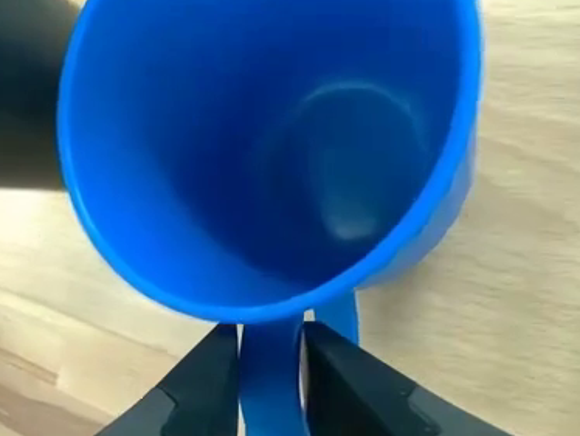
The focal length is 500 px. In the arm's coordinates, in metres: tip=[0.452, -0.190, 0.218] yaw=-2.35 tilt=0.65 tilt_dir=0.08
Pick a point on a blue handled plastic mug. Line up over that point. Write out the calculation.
Blue handled plastic mug: pixel (270, 93)
Where the gripper would land: (273, 342)
Error right in the image: about -0.014 m
Error up in the image: about 0.067 m
Image right, in the arm's axes = (cos(yaw), sin(yaw)) = (cos(-2.35), sin(-2.35)) = (-0.703, -0.711)
Image up, in the arm's axes = (-sin(yaw), cos(yaw)) = (0.711, -0.703)
Move = error right * image right + error up * image up = -0.014 * (-0.703, -0.711) + 0.067 * (0.711, -0.703) = (0.057, -0.037) m
New position = tip + move = (0.452, -0.190) + (0.057, -0.037) = (0.509, -0.227) m
Length of the move = sqrt(0.057^2 + (-0.037)^2) = 0.068 m
Already lined up (within 0.02 m)? 0.068 >= 0.02, so no
